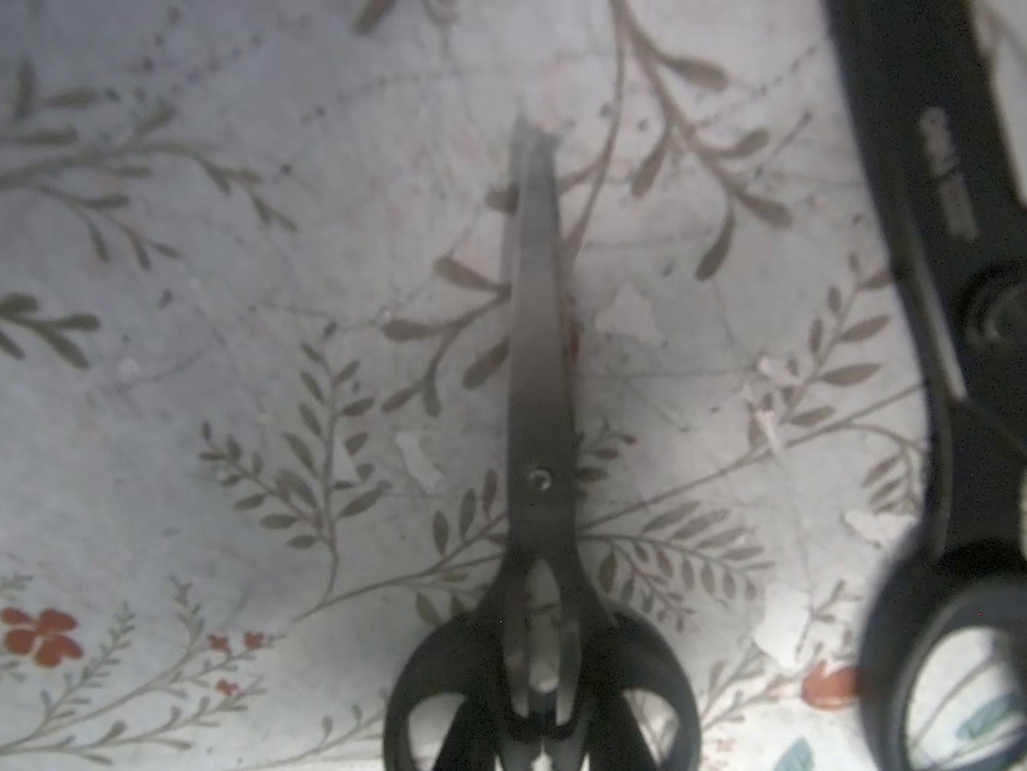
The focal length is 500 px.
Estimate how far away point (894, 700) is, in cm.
8.3
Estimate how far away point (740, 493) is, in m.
0.077
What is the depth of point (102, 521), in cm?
7.8
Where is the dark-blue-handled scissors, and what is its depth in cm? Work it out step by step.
Location: (470, 662)
Endpoints: (546, 136), (546, 753)
Apparent size = 753 − 136 = 617 px
Physical size ≈ 9.2 cm
Depth = focal length × physical size / apparent size = 500 × 9.2 / 617 = 7.5 cm
